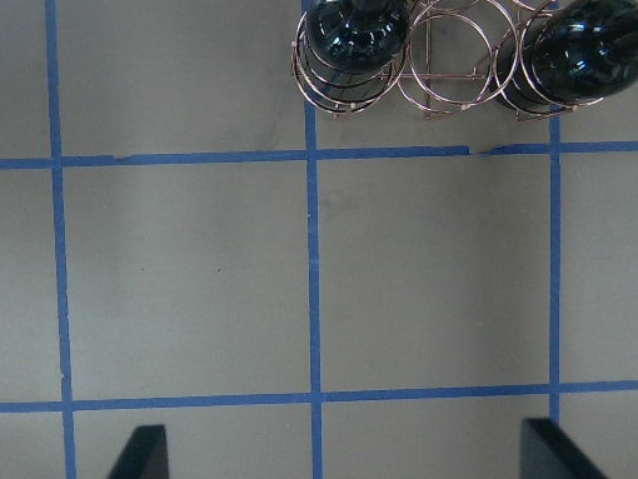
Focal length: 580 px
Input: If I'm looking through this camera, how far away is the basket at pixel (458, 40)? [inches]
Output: The depth is 21.6 inches.
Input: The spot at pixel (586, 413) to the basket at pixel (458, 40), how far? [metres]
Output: My estimate is 0.390 metres.
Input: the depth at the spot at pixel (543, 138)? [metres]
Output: The spot at pixel (543, 138) sits about 0.562 metres away.
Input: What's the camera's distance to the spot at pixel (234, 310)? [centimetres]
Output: It's roughly 56.5 centimetres from the lens.
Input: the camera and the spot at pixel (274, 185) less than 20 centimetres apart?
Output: no
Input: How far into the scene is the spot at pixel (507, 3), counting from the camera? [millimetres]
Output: Looks like 548 millimetres.
